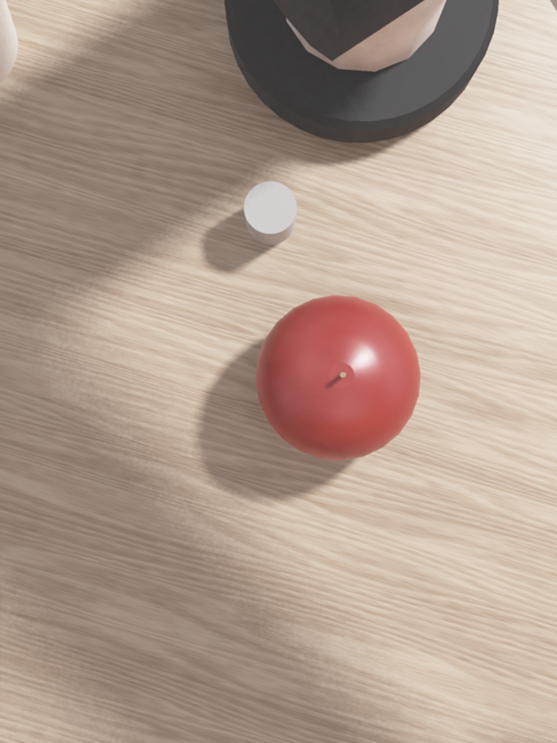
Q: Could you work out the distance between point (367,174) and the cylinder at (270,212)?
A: 7.1 cm
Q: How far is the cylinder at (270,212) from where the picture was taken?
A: 59.2 cm
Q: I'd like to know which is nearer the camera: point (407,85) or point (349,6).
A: point (349,6)
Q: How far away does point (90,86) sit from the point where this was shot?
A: 63.3 cm
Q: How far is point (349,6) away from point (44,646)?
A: 37.7 cm
